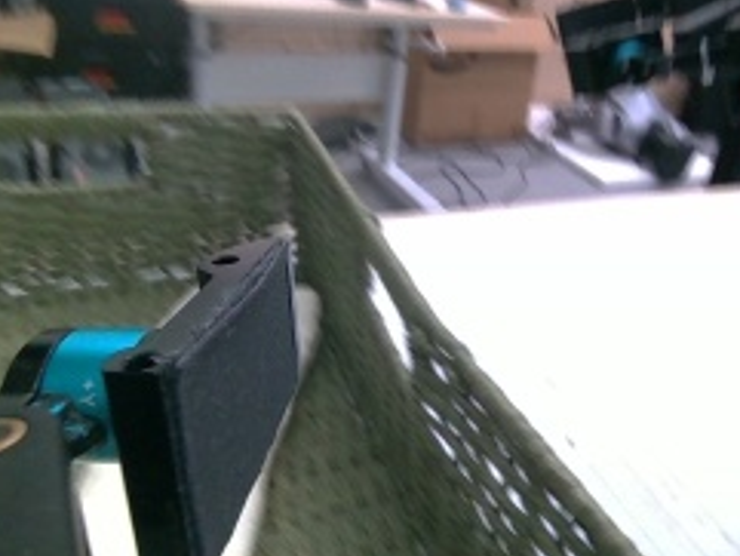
Is the surface at (692, 545) located more distant from the camera compared to the surface at (201, 1)?
Answer:
no
Find the distance between the surface at (96, 47) and the camera. [cm] Leave out the unit.
Answer:
266
Give me the depth of the surface at (643, 388). [cm] Leave out the unit.
Answer:
40
